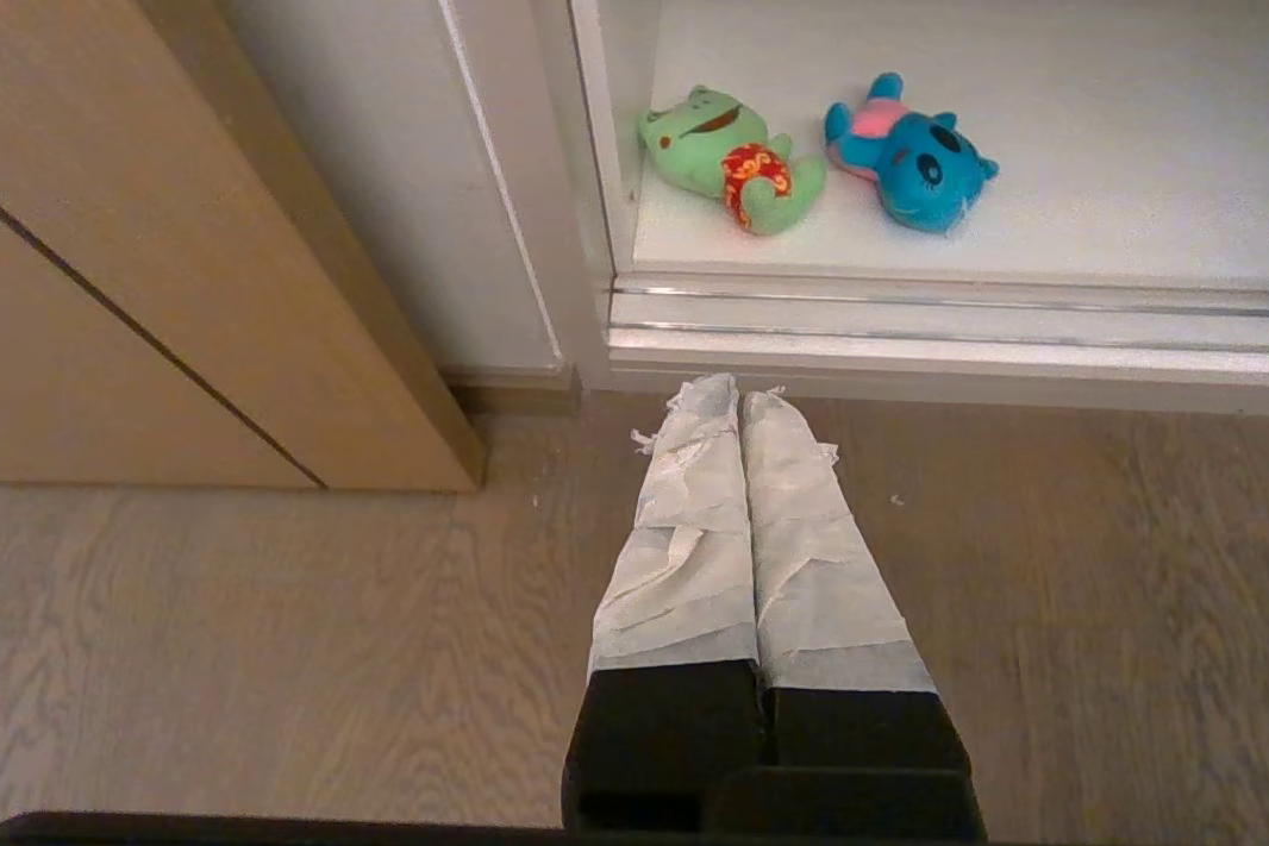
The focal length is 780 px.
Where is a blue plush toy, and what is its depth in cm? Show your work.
Location: (898, 146)
Endpoints: (862, 107), (968, 209)
Apparent span = sqrt((968 - 862)^2 + (209 - 107)^2) = 147 px
Real span ≈ 14.8 cm
Distance from the camera = focal length * real span / apparent span = 780 * 14.8 / 147 = 78.5 cm
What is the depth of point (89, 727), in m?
0.71
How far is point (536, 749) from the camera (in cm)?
67.6
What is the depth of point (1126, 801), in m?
0.63
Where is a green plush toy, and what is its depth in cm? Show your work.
Location: (718, 156)
Endpoints: (659, 111), (806, 211)
Apparent span = sqrt((806 - 659)^2 + (211 - 111)^2) = 178 px
Real span ≈ 17.9 cm
Distance from the camera = focal length * real span / apparent span = 780 * 17.9 / 178 = 78.4 cm
